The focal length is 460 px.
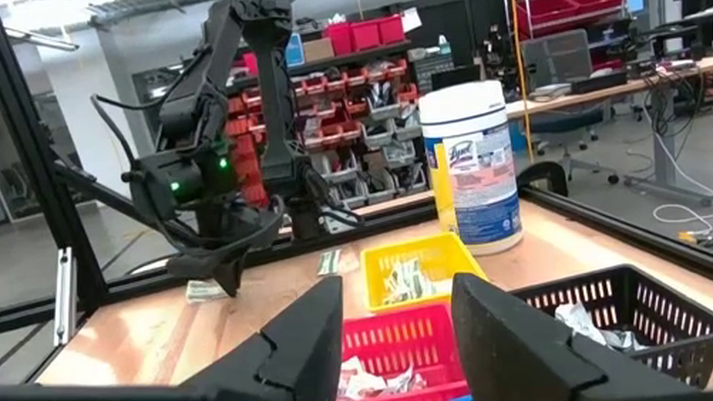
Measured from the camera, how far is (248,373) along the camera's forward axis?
0.197ft

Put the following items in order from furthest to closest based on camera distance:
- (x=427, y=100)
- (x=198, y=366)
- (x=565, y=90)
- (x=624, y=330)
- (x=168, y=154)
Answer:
(x=565, y=90) → (x=427, y=100) → (x=168, y=154) → (x=198, y=366) → (x=624, y=330)

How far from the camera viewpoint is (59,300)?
0.651 m

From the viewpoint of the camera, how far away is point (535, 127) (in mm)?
2808

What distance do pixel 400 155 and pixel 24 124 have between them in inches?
69.75

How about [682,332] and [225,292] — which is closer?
[682,332]

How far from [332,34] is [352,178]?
0.699m

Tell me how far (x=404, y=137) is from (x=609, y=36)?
243.1 centimetres

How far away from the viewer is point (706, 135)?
3.632m

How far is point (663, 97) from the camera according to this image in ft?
8.273

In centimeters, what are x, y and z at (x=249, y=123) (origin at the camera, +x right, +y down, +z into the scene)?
(-56.7, -41.0, 245.8)

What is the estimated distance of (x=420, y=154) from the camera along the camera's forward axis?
2.284 m

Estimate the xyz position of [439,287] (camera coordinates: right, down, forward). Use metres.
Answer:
(0.092, 0.098, 0.514)

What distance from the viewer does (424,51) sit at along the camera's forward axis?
4.314 m

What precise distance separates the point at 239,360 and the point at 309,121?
7.669 feet

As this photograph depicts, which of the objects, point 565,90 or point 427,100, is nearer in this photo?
point 427,100

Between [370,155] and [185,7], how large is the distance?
3.163 m

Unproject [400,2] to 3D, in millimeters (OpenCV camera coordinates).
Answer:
(412, -1863, 4390)

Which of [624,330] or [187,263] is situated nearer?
[624,330]

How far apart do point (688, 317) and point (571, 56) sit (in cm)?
356.0

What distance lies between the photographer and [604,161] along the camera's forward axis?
3495 mm

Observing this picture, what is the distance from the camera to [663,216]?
2416 mm

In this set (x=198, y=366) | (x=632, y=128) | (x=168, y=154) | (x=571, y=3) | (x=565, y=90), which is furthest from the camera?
(x=632, y=128)
